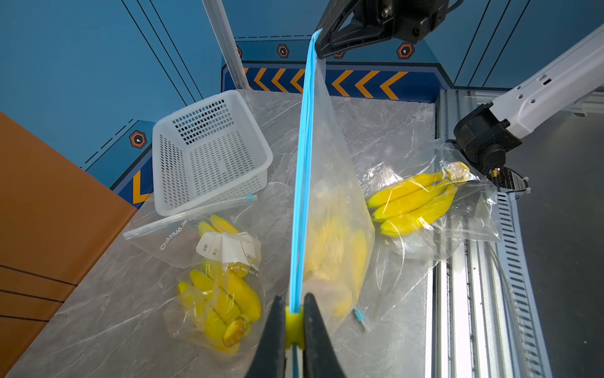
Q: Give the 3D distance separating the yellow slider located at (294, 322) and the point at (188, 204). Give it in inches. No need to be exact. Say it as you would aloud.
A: Sixteen inches
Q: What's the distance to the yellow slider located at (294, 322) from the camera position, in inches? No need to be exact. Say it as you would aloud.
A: Three inches
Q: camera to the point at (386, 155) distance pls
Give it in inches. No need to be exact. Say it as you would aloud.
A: Twenty-two inches
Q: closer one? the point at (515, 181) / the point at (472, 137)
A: The point at (472, 137)
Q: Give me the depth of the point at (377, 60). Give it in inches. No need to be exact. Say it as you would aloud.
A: Twenty-six inches
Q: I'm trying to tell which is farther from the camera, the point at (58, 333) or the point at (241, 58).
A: The point at (241, 58)
